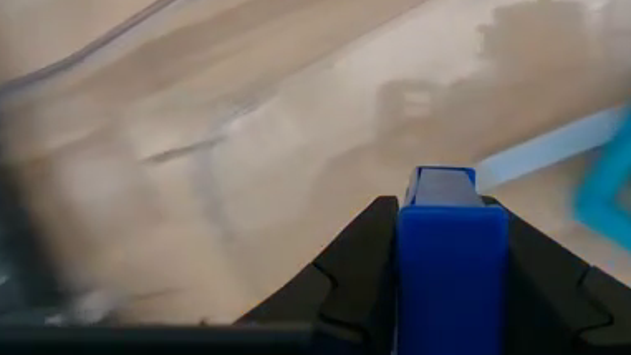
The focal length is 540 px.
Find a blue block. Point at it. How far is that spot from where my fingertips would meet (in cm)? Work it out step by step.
Where the fingertips would meet: pixel (430, 220), depth: about 11.0 cm
Blue block: pixel (451, 228), depth: about 7.7 cm
Ahead = object depth - fingertip depth = 7.7 - 11.0 = -3.3 cm
Right of the fingertips: about 0.0 cm
Down from the fingertips: about -0.5 cm
Total distance = sqrt(ahead^2 + right^2 + down^2) = sqrt((-3.3)^2 + 0.0^2 + (-0.5)^2) = 3.3 cm
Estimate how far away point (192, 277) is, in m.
0.205
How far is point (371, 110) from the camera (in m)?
0.178
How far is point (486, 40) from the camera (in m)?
0.166
